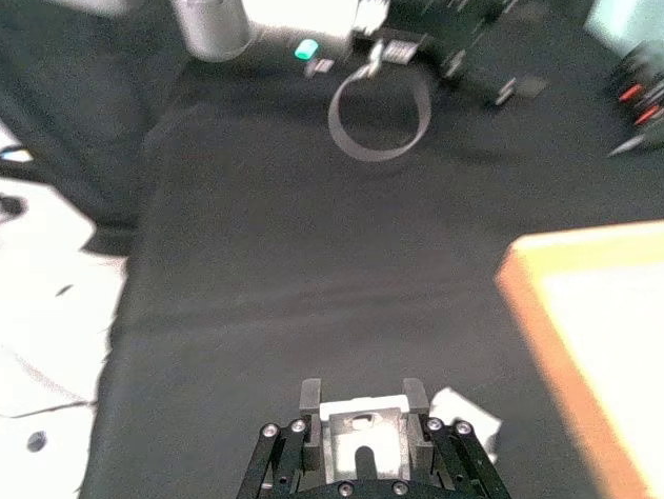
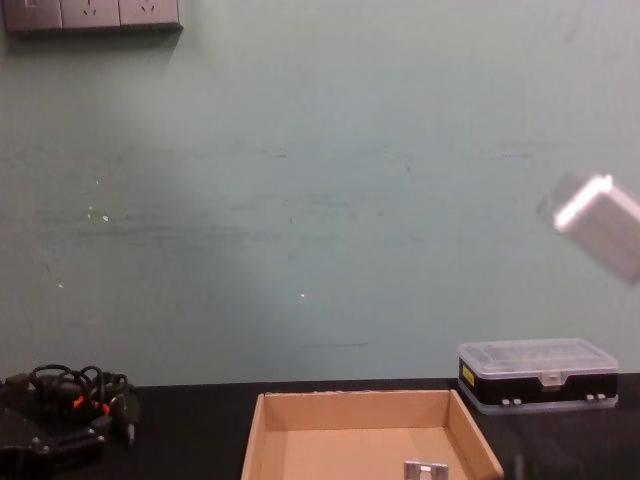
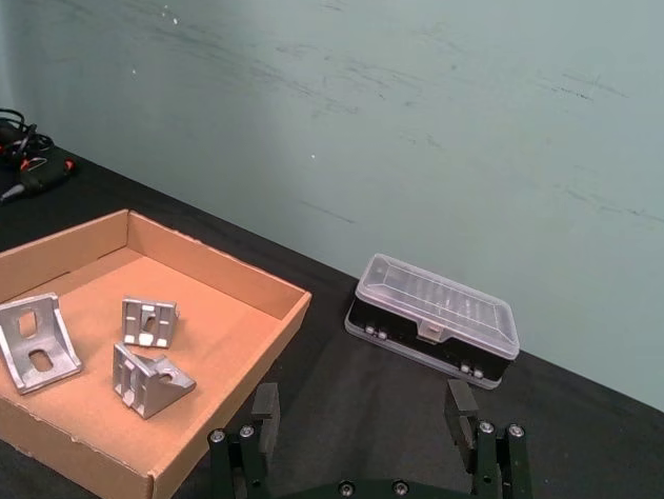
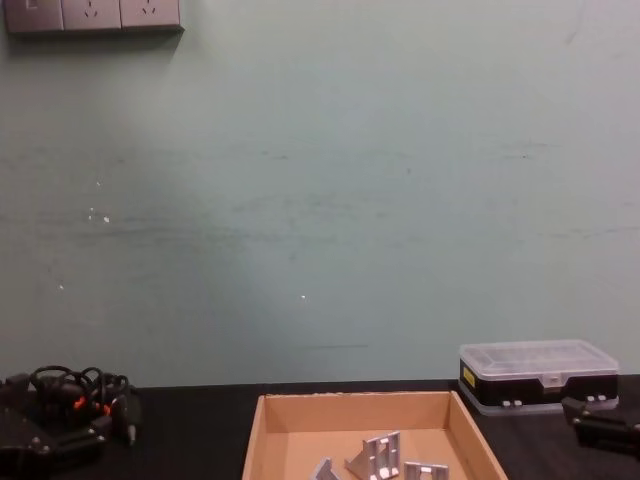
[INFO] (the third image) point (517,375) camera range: 421 mm.
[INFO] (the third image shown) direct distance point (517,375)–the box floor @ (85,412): 381 mm.
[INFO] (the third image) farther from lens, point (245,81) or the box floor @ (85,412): Point (245,81).
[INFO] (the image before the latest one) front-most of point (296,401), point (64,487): Point (64,487).
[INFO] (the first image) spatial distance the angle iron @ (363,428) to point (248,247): 209 mm.
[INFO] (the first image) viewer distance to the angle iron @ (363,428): 145 mm.
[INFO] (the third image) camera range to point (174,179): 869 mm.
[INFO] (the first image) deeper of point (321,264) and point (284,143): Point (284,143).
